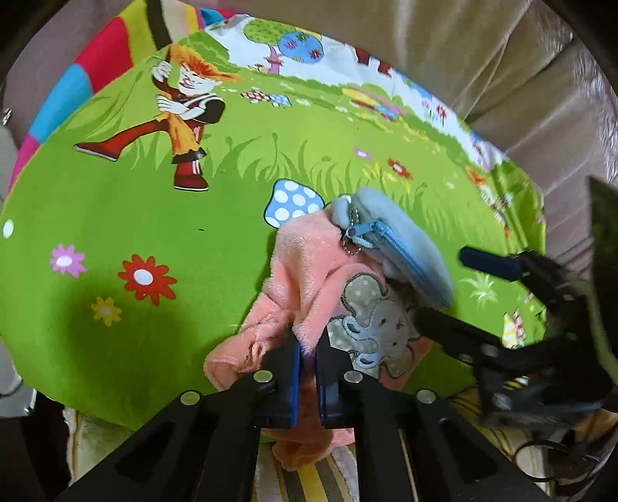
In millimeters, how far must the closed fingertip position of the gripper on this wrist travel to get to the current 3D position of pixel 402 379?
79

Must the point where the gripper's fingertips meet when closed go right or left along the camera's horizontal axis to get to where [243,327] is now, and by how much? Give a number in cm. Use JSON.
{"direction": "left", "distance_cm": 3.2}

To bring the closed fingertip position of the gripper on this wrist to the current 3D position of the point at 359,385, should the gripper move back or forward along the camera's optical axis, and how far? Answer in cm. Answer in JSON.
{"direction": "back", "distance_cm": 5.7}

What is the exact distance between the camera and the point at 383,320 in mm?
135

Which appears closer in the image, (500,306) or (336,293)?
(336,293)

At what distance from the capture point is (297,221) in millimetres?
144

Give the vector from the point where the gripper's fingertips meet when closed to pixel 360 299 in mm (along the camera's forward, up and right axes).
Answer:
(2, 16, 32)

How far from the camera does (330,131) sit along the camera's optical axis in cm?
24.4

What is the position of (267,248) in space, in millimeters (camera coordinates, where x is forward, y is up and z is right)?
(154, 12, -24)

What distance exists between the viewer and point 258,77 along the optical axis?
0.265 metres

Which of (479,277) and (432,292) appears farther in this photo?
(479,277)

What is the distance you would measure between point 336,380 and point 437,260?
110 millimetres

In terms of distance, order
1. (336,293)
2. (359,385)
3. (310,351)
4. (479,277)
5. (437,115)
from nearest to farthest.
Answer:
(359,385) → (310,351) → (336,293) → (479,277) → (437,115)

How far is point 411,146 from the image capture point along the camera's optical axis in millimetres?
323

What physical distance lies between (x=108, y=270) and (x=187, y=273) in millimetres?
50

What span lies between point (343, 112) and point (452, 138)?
396 mm

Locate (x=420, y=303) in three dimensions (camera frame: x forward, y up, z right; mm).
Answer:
(142, -24, 77)

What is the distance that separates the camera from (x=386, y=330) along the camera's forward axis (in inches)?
5.32

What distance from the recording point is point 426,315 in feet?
0.369

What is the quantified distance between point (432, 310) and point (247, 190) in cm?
14.7

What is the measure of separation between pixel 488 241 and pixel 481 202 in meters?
0.114

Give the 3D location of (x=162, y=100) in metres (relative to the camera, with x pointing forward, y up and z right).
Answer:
(0.167, 0.171, -0.145)

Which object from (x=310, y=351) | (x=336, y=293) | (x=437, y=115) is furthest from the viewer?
(x=437, y=115)

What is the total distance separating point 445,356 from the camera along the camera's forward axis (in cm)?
17.1

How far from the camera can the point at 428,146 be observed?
36.1cm

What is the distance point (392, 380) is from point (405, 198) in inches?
7.48
